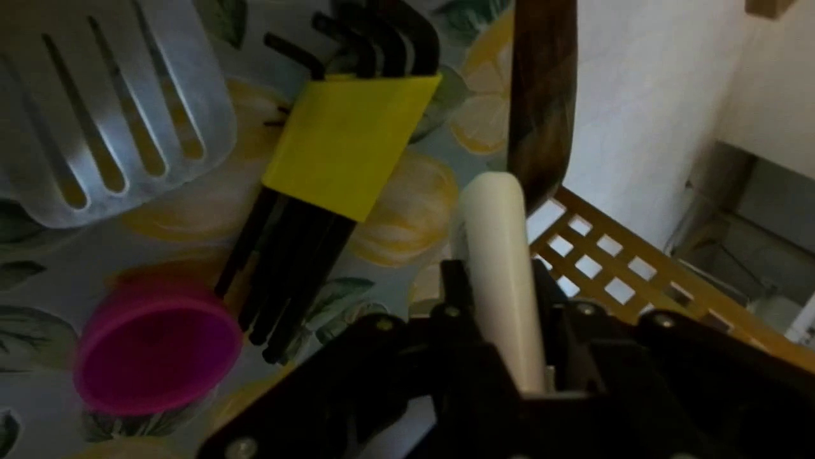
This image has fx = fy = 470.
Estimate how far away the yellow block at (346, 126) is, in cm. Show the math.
Physical size ≈ 4.8 cm
Edges: (296, 101), (399, 154)
Apparent size = √((399 − 296)² + (154 − 101)²) = 116 px
Distance = focal length × physical size / apparent size = 470 × 4.8 / 116 = 19.4 cm
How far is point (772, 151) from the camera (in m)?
2.29
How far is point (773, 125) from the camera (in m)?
2.25
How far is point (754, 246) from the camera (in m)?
3.19
